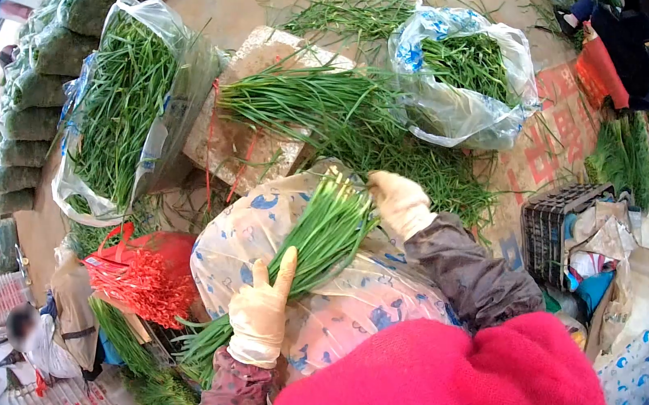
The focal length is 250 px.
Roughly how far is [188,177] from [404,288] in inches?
42.78

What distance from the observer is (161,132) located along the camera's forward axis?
431 millimetres

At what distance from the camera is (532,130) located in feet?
2.512

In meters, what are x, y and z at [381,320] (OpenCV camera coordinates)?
(0.074, 0.150, 0.288)

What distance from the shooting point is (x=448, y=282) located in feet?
1.024

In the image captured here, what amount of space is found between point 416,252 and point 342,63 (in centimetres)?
47.9

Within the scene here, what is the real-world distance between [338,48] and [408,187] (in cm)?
71.2

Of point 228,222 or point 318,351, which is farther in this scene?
point 228,222

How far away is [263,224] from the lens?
1.352 ft

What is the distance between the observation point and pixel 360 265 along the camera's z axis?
37.3 cm

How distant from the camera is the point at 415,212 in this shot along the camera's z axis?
35.6cm

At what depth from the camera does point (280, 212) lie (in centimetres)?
43.1

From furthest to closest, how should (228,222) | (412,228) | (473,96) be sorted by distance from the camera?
(473,96)
(228,222)
(412,228)

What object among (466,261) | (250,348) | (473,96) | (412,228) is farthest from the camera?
(473,96)

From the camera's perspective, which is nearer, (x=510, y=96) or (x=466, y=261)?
(x=466, y=261)

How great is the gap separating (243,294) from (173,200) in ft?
2.791

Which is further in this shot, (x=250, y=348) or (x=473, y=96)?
(x=473, y=96)

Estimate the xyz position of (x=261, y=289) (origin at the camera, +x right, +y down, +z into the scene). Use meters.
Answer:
(-0.082, 0.113, 0.304)

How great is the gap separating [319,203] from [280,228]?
7.8cm

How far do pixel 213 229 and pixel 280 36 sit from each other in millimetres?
523

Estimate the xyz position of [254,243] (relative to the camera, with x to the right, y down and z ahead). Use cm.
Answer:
(-12.0, 7.0, 41.5)

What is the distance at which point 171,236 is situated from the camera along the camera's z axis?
88.9 centimetres

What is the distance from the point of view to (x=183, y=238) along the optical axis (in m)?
0.901
